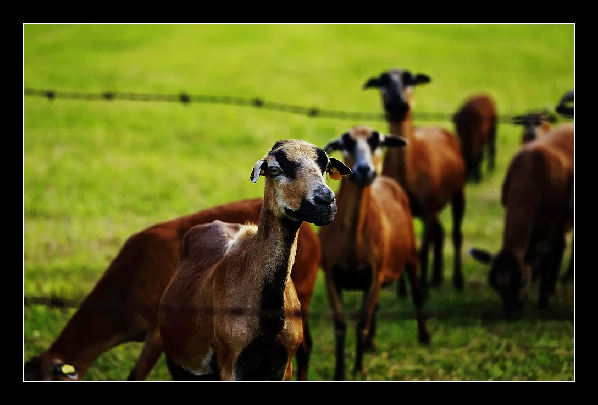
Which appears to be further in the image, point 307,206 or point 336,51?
point 336,51

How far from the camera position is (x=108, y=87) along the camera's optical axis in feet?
141

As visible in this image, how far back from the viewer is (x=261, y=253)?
9.41 m

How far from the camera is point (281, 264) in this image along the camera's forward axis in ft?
30.5

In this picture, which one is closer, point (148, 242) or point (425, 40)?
point (148, 242)

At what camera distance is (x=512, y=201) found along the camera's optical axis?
19.5 metres

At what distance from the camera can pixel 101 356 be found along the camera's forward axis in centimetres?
1590

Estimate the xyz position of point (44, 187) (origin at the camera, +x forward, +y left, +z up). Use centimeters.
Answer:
(2923, 505, 30)

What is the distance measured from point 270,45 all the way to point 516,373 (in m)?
40.8

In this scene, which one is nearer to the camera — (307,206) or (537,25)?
(307,206)

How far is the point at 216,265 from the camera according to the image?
34.3 feet

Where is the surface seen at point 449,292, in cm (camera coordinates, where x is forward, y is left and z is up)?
(2100, -215, -128)

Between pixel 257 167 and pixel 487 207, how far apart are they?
848 inches

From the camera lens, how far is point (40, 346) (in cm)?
1609

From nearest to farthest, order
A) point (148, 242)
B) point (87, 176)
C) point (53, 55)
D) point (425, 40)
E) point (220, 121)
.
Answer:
point (148, 242), point (87, 176), point (220, 121), point (53, 55), point (425, 40)

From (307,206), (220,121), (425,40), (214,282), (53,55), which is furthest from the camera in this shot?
(425,40)

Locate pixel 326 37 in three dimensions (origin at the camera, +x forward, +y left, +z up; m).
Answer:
(59.12, -1.11, 6.60)

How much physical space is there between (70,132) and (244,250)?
87.2 ft

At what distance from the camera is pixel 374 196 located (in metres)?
16.2

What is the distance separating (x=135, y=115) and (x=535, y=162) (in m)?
21.5

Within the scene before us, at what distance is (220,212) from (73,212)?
1350 centimetres

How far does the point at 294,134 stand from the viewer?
3609cm

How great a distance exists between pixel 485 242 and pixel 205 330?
51.7 ft
